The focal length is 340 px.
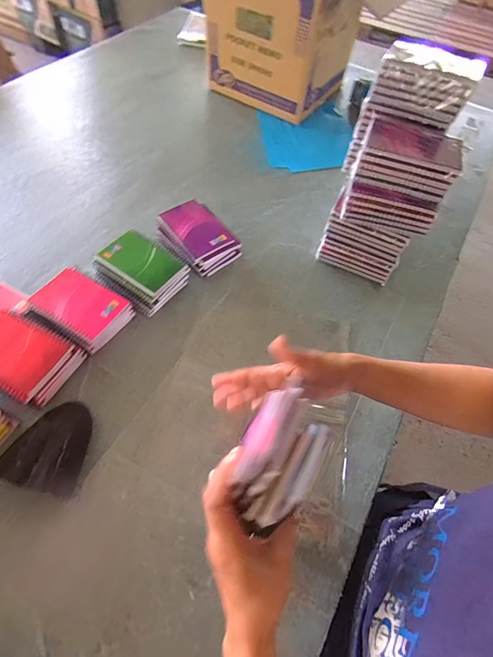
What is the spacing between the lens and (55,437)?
43.6cm

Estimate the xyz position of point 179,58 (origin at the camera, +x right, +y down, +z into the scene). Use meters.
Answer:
(-0.210, -0.862, 1.046)

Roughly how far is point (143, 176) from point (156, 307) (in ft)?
1.200

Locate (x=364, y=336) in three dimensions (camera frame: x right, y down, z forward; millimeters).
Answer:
(199, 11, 557)

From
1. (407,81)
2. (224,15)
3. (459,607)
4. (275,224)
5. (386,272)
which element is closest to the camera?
(459,607)

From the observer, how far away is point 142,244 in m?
0.572

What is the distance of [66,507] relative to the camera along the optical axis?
0.418 metres

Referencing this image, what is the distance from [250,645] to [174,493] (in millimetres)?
197

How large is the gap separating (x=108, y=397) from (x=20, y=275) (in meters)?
0.309

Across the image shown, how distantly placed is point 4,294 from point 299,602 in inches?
24.02

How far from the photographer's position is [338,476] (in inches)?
17.64

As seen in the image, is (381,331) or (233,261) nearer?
(381,331)

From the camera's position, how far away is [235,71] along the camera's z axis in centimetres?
86.2

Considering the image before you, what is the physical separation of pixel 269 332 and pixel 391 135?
0.366 metres

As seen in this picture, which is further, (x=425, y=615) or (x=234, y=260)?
(x=234, y=260)

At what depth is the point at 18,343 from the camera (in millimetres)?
480

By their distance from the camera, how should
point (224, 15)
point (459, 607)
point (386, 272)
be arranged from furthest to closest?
point (224, 15) > point (386, 272) > point (459, 607)

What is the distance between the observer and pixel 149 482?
17.09 inches

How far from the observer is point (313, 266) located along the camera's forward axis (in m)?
0.632

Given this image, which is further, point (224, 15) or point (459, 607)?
point (224, 15)

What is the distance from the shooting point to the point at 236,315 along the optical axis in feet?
1.811

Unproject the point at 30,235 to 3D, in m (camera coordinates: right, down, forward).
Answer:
(-0.408, -0.178, 0.643)

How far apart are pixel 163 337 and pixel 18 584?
329 mm
